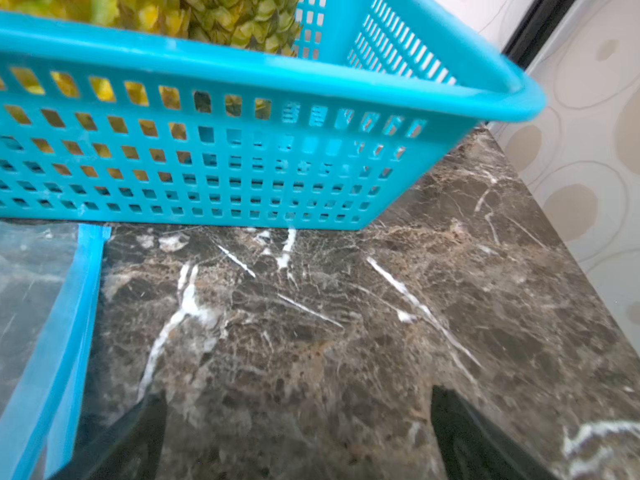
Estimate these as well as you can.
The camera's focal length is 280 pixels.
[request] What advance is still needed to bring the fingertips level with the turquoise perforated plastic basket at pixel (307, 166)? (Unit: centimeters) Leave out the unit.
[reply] 7.7
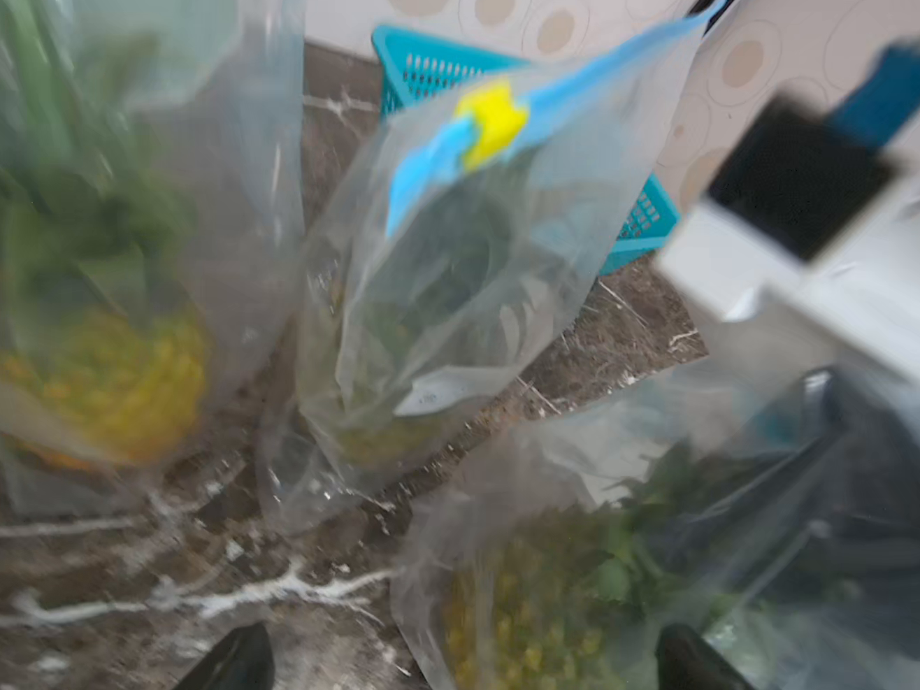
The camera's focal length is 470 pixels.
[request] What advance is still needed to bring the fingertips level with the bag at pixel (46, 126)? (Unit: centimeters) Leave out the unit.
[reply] 9.8
